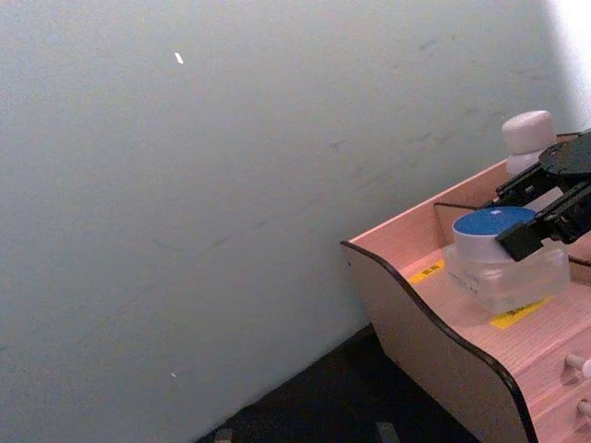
[request] Estimate the distance between the camera and the surface at (124, 324). Answer in a sentence.
[reply] The surface at (124, 324) sits about 363 millimetres away.
[request] Report the point-to-point distance between the surface at (240, 405) and the surface at (167, 331). Tell me briefly.
[reply] Looks like 140 millimetres.
[request] Tell me the distance from the viewpoint to the surface at (240, 405). Tell me briefly.
[reply] Somewhere near 438 millimetres.
[request] For this image, determine the depth of the surface at (269, 220). Answer in a sentence.
[reply] I'd say 389 millimetres.
[request] Quick check: how far is the surface at (269, 220) from the surface at (13, 220)? Answer in a sentence.
[reply] That's roughly 229 millimetres.
[request] What's the as-the-crow-flies distance from the surface at (180, 198) to the surface at (221, 328)? Tell me briefly.
[reply] Best guess: 150 millimetres.
